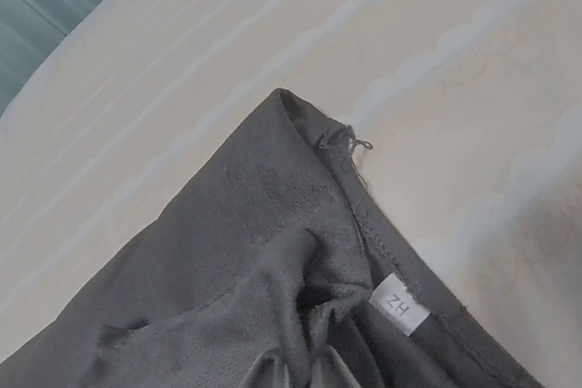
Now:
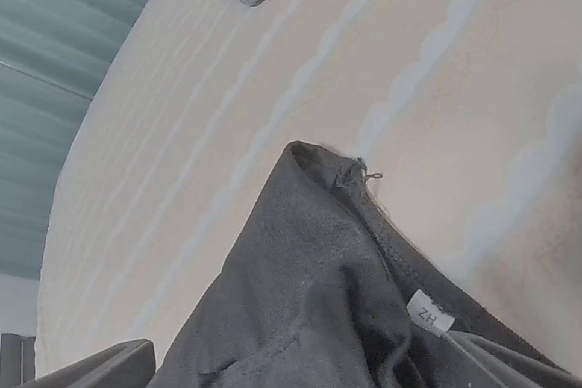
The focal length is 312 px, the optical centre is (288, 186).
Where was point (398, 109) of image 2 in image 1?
[403, 88]
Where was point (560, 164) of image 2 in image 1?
[563, 174]
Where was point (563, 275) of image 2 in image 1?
[554, 284]
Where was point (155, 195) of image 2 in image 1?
[106, 131]
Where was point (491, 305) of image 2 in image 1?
[473, 305]
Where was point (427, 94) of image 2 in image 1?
[437, 80]
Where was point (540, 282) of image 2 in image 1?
[529, 287]
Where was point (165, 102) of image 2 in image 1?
[146, 43]
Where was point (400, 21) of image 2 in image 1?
[422, 13]
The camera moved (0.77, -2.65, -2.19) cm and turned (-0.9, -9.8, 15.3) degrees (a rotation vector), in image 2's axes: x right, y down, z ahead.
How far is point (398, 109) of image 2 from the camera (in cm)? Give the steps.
Match in image 1: (403, 88)
Lens distortion: too large to triangulate
Estimated depth: about 15.5 cm
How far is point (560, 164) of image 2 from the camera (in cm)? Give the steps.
Match in image 1: (563, 174)
Lens distortion: too large to triangulate
Estimated depth: about 9.7 cm
